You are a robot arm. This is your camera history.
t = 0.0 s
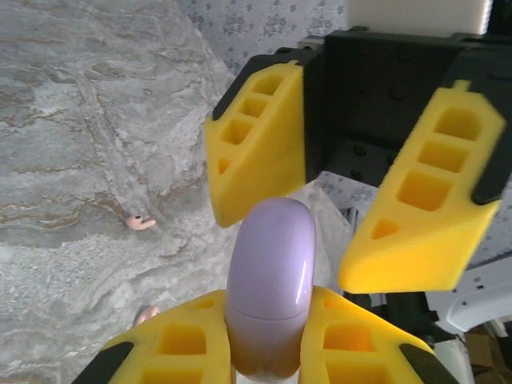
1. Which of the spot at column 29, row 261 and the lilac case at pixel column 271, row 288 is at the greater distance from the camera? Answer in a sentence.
Checking the spot at column 29, row 261 against the lilac case at pixel column 271, row 288, the farther from the camera turns out to be the spot at column 29, row 261.
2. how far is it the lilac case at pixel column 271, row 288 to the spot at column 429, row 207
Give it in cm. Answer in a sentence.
From the lilac case at pixel column 271, row 288 to the spot at column 429, row 207 it is 5.0 centimetres.
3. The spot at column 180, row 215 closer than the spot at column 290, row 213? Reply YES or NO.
NO
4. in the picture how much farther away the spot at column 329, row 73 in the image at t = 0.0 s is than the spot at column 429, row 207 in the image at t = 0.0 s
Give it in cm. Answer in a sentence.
Depth-wise, the spot at column 329, row 73 in the image at t = 0.0 s exceeds the spot at column 429, row 207 in the image at t = 0.0 s by 5.1 centimetres.
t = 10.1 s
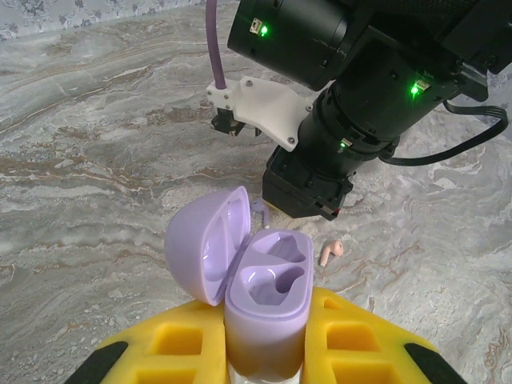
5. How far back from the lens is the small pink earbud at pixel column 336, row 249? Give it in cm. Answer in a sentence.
In this image, the depth of the small pink earbud at pixel column 336, row 249 is roughly 30.9 centimetres.
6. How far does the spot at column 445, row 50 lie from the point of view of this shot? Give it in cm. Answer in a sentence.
The depth of the spot at column 445, row 50 is 15.7 centimetres.
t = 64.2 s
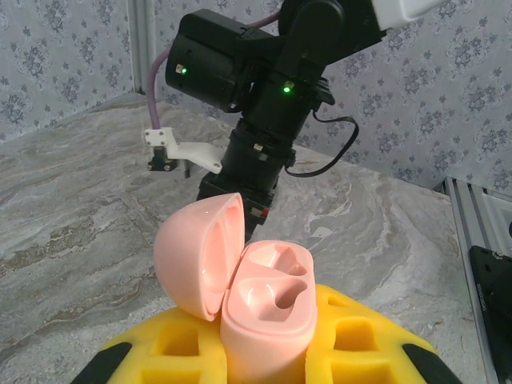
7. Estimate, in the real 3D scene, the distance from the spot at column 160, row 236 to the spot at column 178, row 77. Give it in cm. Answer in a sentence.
Measured point to point, the spot at column 160, row 236 and the spot at column 178, row 77 are 22.3 centimetres apart.
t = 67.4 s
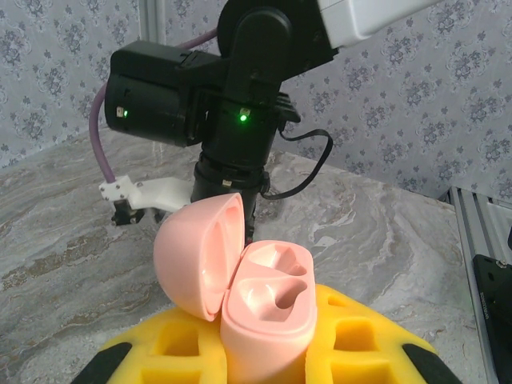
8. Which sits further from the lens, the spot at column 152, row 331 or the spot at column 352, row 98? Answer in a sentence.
When the spot at column 352, row 98 and the spot at column 152, row 331 are compared by camera distance, the farther is the spot at column 352, row 98.
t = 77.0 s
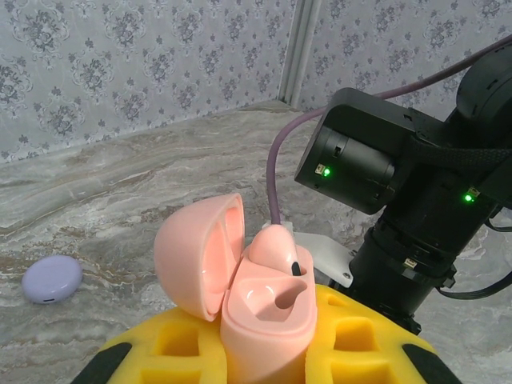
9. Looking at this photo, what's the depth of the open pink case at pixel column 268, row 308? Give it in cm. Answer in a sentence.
The distance between the lens and the open pink case at pixel column 268, row 308 is 7.5 centimetres.
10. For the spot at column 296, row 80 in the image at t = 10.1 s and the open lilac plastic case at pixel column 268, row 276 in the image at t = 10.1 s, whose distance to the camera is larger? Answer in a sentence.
Of the two, the spot at column 296, row 80 in the image at t = 10.1 s and the open lilac plastic case at pixel column 268, row 276 in the image at t = 10.1 s, the farther is the spot at column 296, row 80 in the image at t = 10.1 s.
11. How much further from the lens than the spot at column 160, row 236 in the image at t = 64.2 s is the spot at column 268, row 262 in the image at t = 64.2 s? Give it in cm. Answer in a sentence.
Taking the spot at column 160, row 236 in the image at t = 64.2 s as the reference, the spot at column 268, row 262 in the image at t = 64.2 s is farther away by 2.5 centimetres.
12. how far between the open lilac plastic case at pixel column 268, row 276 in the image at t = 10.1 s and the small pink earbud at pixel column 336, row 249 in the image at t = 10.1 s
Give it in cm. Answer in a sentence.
The distance of the open lilac plastic case at pixel column 268, row 276 in the image at t = 10.1 s from the small pink earbud at pixel column 336, row 249 in the image at t = 10.1 s is about 24.4 centimetres.
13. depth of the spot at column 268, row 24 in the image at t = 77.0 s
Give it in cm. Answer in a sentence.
Seen from the camera, the spot at column 268, row 24 in the image at t = 77.0 s lies at a depth of 69.7 centimetres.
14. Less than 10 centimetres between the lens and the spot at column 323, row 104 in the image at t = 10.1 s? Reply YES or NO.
NO
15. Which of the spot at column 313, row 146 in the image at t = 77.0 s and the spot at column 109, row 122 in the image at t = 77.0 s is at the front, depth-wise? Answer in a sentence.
Between the spot at column 313, row 146 in the image at t = 77.0 s and the spot at column 109, row 122 in the image at t = 77.0 s, the one closer to the camera is the spot at column 313, row 146 in the image at t = 77.0 s.
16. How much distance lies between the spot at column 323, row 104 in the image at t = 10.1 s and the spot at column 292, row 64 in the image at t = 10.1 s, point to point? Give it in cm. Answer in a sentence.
The straight-line distance between the spot at column 323, row 104 in the image at t = 10.1 s and the spot at column 292, row 64 in the image at t = 10.1 s is 5.3 centimetres.
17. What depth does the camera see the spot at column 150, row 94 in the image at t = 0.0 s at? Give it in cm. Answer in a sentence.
Looking through the camera, the spot at column 150, row 94 in the image at t = 0.0 s is about 41.2 centimetres away.
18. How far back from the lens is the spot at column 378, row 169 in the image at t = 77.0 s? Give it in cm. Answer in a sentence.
The depth of the spot at column 378, row 169 in the image at t = 77.0 s is 19.0 centimetres.
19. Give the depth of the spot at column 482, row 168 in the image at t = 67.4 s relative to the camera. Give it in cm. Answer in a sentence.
The distance from the camera to the spot at column 482, row 168 in the image at t = 67.4 s is 61.3 centimetres.
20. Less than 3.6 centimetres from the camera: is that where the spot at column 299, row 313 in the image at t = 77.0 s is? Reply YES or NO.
NO
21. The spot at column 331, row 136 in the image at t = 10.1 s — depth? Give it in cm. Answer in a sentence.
In camera coordinates, the spot at column 331, row 136 in the image at t = 10.1 s has a depth of 21.1 centimetres.
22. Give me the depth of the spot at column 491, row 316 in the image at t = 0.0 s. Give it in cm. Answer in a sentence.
By my estimate, the spot at column 491, row 316 in the image at t = 0.0 s is 37.8 centimetres from the camera.
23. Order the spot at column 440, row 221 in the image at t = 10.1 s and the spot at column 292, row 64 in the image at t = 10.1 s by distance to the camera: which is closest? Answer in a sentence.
Looking at the spot at column 440, row 221 in the image at t = 10.1 s and the spot at column 292, row 64 in the image at t = 10.1 s, the camera sits closer to the spot at column 292, row 64 in the image at t = 10.1 s.
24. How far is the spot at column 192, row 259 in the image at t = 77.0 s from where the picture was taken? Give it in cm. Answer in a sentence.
The distance from the camera to the spot at column 192, row 259 in the image at t = 77.0 s is 6.5 centimetres.
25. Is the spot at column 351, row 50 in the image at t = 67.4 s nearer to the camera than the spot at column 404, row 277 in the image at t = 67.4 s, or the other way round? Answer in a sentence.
For the spot at column 404, row 277 in the image at t = 67.4 s versus the spot at column 351, row 50 in the image at t = 67.4 s, closer to the camera is the spot at column 404, row 277 in the image at t = 67.4 s.
